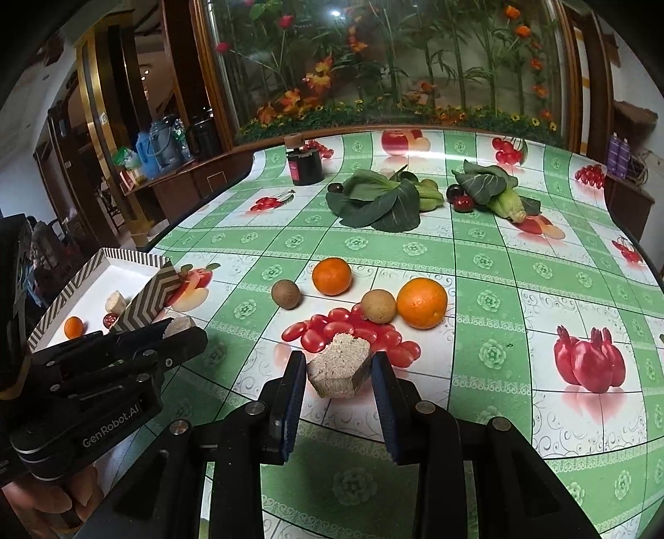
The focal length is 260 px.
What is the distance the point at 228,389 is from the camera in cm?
15.6

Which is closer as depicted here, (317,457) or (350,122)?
(317,457)

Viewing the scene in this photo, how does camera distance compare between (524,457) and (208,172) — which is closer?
(524,457)

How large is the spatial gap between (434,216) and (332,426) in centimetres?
25.2

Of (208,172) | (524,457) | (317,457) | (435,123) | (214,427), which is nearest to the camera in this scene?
(524,457)

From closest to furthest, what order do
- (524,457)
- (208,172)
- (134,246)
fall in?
(524,457) → (208,172) → (134,246)

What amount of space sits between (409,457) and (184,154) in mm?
1729

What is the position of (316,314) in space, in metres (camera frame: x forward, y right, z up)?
(0.193, -0.014, -0.014)

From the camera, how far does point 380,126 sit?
0.926 m

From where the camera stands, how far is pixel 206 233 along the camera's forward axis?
341 millimetres

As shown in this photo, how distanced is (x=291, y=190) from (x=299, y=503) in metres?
0.421

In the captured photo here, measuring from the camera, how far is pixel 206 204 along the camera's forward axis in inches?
17.11

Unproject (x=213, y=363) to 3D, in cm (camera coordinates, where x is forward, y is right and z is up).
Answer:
(17.3, -9.0, -5.1)

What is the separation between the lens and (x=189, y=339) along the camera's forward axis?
0.458ft

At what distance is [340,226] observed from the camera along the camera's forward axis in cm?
28.2

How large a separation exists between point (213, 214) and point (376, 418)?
1.343 feet

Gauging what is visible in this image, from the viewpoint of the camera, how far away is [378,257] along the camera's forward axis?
0.759 feet

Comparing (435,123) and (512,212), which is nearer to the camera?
(512,212)

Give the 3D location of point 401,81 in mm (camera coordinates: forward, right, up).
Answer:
(818, 300, 954)

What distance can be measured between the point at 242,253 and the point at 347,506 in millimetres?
262

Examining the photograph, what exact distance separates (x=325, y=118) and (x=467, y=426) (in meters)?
1.281

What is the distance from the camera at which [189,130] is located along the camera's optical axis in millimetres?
1036

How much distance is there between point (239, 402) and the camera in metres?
0.148
